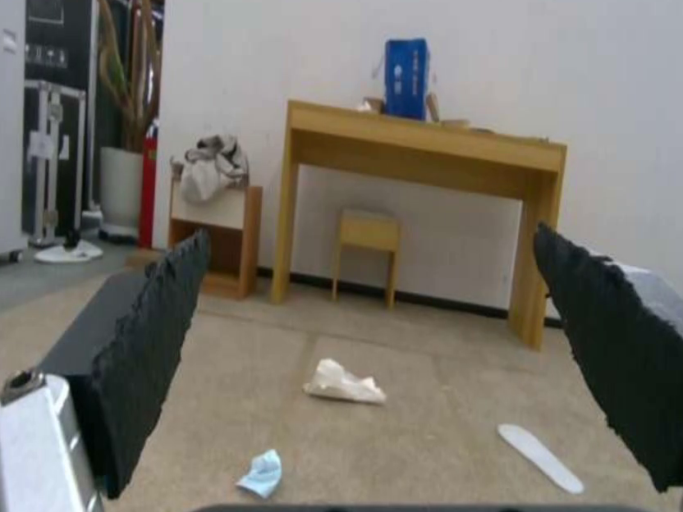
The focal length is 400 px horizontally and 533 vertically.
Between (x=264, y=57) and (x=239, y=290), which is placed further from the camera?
(x=264, y=57)

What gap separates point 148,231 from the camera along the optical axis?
8.775 feet

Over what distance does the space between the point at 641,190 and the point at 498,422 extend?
177.6 cm

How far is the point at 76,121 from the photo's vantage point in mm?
2426

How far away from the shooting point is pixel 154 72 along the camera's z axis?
2774mm

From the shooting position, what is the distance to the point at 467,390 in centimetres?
148.7

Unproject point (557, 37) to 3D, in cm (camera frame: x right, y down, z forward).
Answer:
(124.6, -94.8, 227.2)

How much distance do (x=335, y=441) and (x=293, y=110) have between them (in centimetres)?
133.6

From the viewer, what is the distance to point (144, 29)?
2758 millimetres

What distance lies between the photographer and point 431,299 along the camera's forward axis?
2.488 meters

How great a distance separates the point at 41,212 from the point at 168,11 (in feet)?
3.870

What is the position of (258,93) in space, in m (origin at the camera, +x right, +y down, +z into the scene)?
(-0.514, -0.755, 2.444)

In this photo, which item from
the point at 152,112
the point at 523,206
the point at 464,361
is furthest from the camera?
the point at 152,112

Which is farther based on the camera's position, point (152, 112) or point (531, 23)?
point (152, 112)

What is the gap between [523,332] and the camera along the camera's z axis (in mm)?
2143

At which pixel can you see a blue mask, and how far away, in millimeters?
[261, 475], 889 millimeters

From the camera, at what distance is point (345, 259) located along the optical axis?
97.84 inches

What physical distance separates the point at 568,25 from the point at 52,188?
310.6 centimetres
